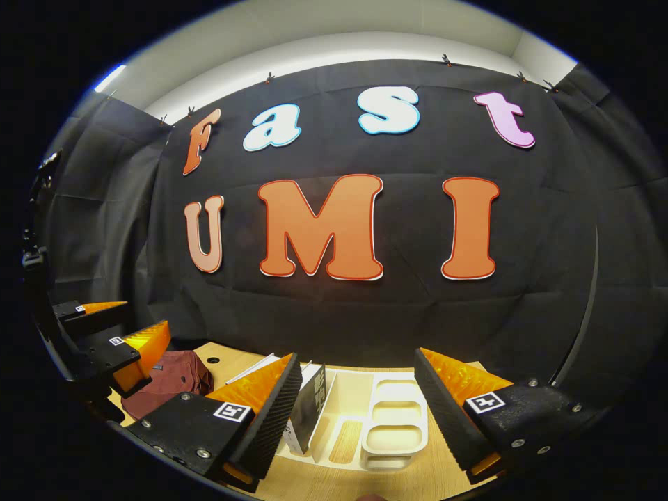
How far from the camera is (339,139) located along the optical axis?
21.91 inches

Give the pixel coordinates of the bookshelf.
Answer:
(388, 424)

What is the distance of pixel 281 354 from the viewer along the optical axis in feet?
2.353

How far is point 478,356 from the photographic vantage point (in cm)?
54.2

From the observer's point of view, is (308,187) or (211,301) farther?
(211,301)

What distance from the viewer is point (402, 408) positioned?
10.76 inches

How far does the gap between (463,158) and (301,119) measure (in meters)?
0.502

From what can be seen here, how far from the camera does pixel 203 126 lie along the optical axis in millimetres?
710

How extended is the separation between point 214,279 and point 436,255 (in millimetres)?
736

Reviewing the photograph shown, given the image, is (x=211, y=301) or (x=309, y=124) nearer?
(x=309, y=124)

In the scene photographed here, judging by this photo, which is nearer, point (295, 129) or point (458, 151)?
point (458, 151)

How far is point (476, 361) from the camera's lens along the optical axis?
55.1 centimetres

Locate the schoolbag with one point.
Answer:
(176, 376)

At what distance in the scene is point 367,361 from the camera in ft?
2.089

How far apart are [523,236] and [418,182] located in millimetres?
341

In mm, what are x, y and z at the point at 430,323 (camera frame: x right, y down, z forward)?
(265, 229, 546)

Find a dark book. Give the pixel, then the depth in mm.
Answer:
[308,410], 298 mm

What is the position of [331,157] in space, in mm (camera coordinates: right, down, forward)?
(-10, -289, 565)

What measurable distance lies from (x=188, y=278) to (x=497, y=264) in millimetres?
1092

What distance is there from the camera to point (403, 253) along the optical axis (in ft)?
1.742
